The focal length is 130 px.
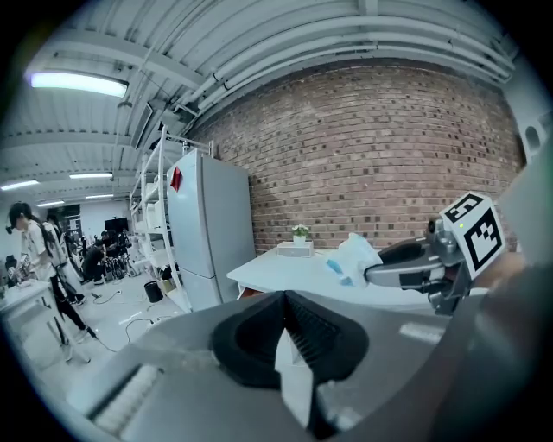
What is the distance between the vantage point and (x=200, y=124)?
1513mm

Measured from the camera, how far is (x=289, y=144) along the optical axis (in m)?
1.003

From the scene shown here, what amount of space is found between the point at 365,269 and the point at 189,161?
3.277 ft

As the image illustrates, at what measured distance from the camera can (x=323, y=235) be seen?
991 millimetres

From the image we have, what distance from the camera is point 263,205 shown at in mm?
1189

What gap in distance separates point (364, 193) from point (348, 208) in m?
0.155

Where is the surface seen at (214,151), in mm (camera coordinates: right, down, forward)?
(-816, -909, 1412)

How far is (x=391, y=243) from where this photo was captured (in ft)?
2.520

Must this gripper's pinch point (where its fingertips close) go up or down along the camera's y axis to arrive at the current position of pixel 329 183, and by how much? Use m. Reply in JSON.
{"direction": "up", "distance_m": 0.357}

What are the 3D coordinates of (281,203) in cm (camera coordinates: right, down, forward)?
(1.3, -17.7, 111.4)

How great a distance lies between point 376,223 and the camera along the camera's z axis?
31.81 inches

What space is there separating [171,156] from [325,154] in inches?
62.98

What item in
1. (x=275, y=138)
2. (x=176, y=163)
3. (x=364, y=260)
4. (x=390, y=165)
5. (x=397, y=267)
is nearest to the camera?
(x=397, y=267)

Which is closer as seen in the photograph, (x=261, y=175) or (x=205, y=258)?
(x=205, y=258)

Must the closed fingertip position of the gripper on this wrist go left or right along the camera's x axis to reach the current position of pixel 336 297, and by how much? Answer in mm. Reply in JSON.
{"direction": "right", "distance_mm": 208}

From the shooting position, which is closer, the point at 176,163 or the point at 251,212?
the point at 176,163

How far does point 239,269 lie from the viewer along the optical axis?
2.459 ft

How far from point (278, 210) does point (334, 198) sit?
0.475m

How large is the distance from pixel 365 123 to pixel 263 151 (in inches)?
34.95

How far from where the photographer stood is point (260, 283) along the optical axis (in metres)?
0.587

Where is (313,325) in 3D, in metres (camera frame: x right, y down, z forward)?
(0.021, 0.064, 0.067)

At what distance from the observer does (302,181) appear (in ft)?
3.299

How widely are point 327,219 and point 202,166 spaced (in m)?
0.955

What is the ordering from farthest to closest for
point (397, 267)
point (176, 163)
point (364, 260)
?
point (176, 163) > point (364, 260) > point (397, 267)

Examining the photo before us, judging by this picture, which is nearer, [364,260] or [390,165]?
[364,260]

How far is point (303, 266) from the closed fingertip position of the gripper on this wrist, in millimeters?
666

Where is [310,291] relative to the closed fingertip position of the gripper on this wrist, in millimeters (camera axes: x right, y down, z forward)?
(120, 228, 386)
